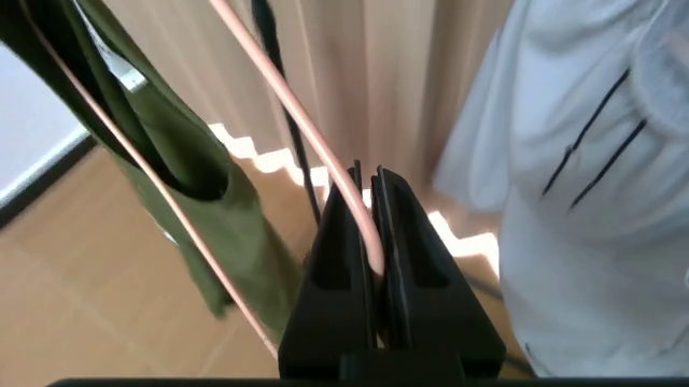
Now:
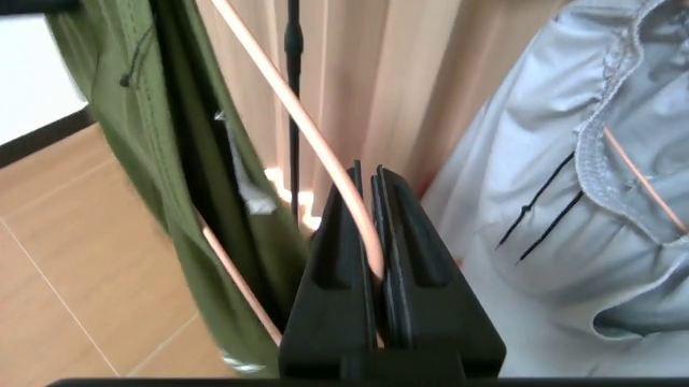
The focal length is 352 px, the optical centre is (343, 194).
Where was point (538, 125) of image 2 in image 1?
[570, 48]
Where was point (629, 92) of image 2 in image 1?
out of view
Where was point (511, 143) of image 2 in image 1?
[538, 76]
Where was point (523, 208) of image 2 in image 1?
[567, 148]
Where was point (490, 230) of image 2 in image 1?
[529, 178]
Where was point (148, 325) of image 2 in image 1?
[198, 336]
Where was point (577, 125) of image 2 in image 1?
[626, 36]
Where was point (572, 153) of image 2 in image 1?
[625, 72]
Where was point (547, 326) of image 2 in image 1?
[618, 276]
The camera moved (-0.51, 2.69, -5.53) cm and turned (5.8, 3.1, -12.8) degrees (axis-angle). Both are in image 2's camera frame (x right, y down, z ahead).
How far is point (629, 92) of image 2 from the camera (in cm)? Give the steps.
Match in image 1: out of view, so can't triangulate
Depth by eye ≈ 35.4 cm
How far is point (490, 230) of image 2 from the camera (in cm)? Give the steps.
Match in image 1: (529, 178)
Lens distortion: small
Without the rotation = (529, 178) rotated by (-5.8, -3.1, 12.8) degrees = (502, 252)
Shift in y = 252 - 230 = 22 px
Pixels from centre = 252 - 194 = 58 px
Depth = (focal length * move down - pixels from centre * move ahead) / shift = (352 * 2.69 - 58 * (-5.53)) / 22 = (946.88 - (-320.74)) / 22 = 1267.62 / 22 = 57.6 cm
